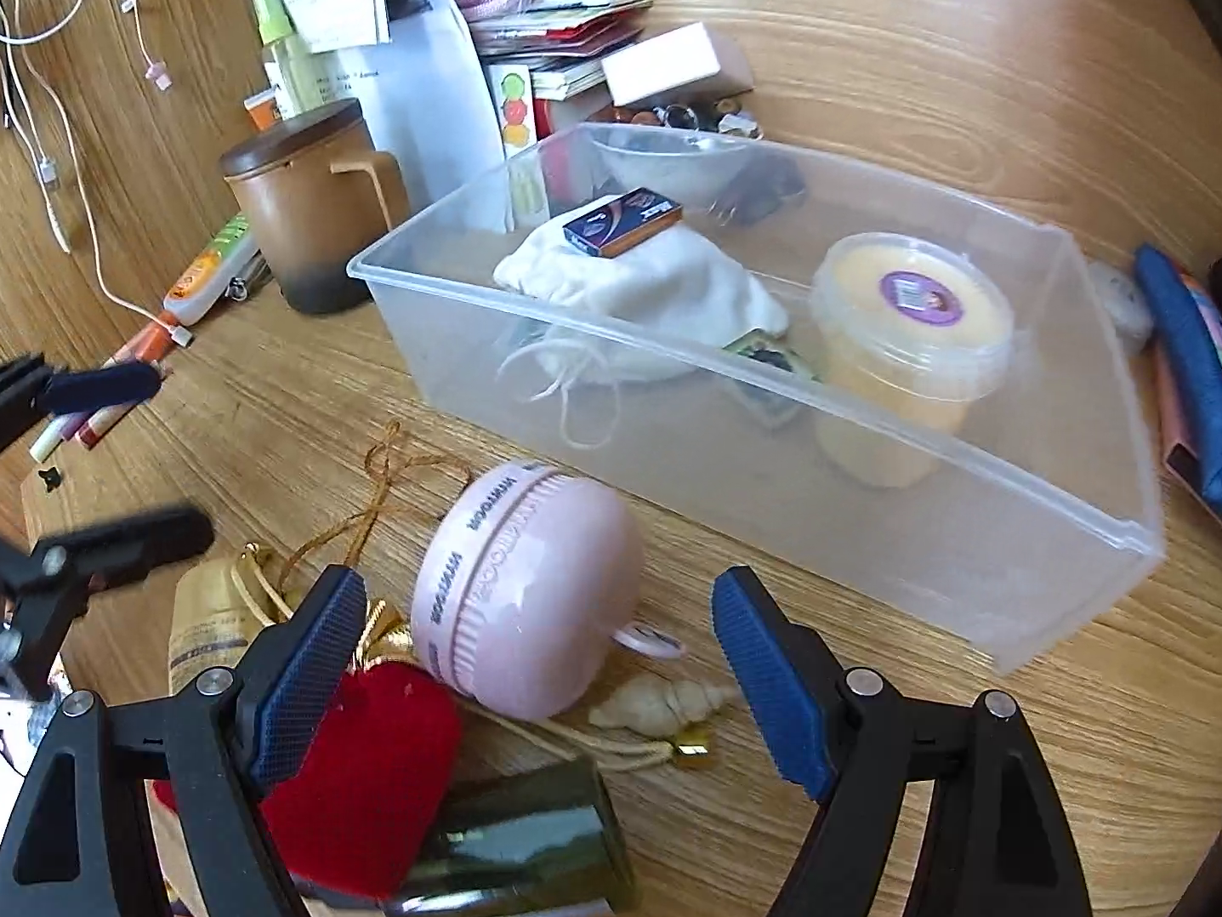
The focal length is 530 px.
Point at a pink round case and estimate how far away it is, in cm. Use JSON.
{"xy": [537, 598], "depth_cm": 10.0}
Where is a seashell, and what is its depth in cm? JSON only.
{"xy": [664, 704], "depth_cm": 12.0}
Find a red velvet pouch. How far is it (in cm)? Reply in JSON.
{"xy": [366, 794], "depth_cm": 8.7}
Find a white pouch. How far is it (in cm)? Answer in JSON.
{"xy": [647, 292], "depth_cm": 19.1}
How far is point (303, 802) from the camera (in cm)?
8.1
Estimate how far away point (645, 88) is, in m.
0.253
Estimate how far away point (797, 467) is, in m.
0.115
